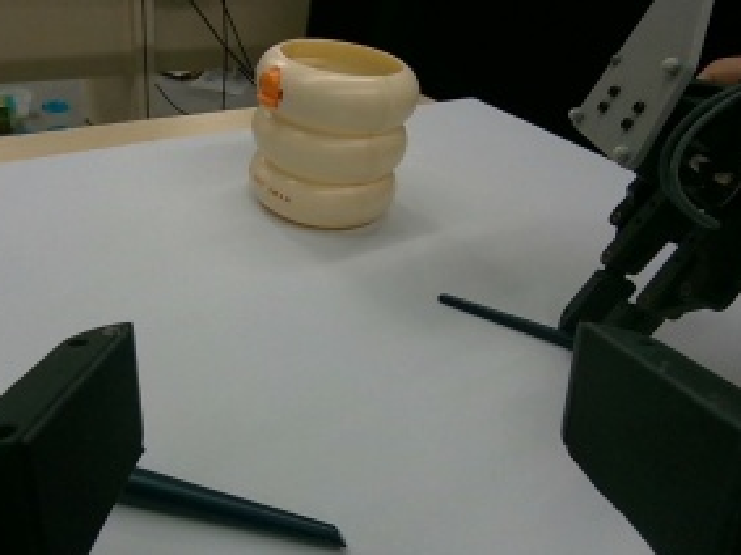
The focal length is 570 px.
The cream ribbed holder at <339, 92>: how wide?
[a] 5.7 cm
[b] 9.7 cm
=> [b] 9.7 cm
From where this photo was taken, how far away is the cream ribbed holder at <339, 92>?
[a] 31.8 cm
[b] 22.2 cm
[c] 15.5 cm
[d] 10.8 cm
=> [a] 31.8 cm
